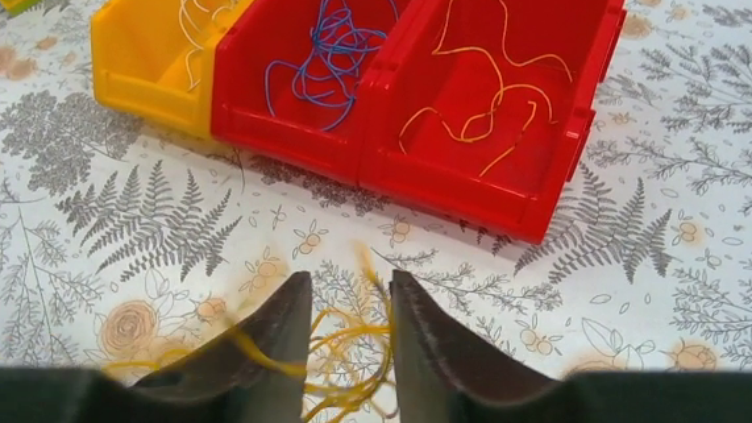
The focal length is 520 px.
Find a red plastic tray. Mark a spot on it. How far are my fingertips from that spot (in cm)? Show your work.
Where the fingertips would meet: pixel (349, 284), depth ≈ 14.9 cm
Red plastic tray: pixel (566, 13), depth ≈ 35.6 cm
Forward = object depth - fingertip depth = 35.6 - 14.9 = 20.7 cm
Right of the fingertips ≈ 14.8 cm
Down from the fingertips ≈ -16.0 cm
Distance = √(forward² + right² + down²) = √(20.7² + 14.8² + (-16.0)²) = 30.1 cm
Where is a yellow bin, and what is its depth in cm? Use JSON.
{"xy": [141, 48], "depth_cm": 43.4}
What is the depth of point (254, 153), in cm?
40.3
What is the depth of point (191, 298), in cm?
34.5
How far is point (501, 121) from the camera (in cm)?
37.9
